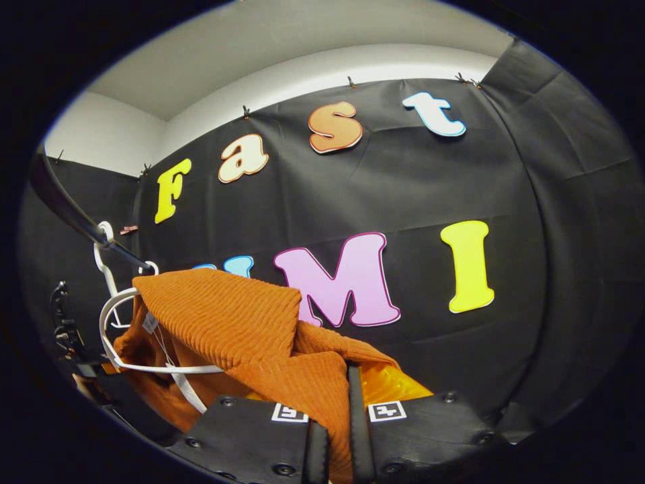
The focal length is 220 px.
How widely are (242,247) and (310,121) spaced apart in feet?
1.907

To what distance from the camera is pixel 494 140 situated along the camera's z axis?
1.709 feet

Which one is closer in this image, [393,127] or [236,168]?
[393,127]

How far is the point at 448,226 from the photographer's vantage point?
1.719 ft

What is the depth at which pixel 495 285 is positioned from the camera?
0.455 m

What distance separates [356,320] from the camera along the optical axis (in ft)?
1.778

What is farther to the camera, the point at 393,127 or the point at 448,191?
the point at 393,127

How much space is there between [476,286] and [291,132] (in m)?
0.854

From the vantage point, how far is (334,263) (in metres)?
0.588

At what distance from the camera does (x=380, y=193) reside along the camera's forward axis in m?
0.597

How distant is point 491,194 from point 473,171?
0.344 ft

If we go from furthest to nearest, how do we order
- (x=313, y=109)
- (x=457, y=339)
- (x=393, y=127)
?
(x=313, y=109)
(x=393, y=127)
(x=457, y=339)

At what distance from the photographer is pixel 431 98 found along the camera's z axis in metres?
0.607

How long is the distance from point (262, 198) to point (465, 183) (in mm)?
660

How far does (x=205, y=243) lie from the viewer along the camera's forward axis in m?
0.719

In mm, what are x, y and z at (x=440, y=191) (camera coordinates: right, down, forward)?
(345, -173, 551)

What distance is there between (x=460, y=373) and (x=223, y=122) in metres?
1.550

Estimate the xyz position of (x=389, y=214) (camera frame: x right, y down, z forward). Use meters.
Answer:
(0.186, -0.087, 0.577)

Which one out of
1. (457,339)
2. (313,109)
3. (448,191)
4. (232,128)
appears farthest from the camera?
(232,128)

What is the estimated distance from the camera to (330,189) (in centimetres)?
63.9

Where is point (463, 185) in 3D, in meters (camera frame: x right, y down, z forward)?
(0.427, -0.199, 0.533)

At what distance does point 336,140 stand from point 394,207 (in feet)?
1.101
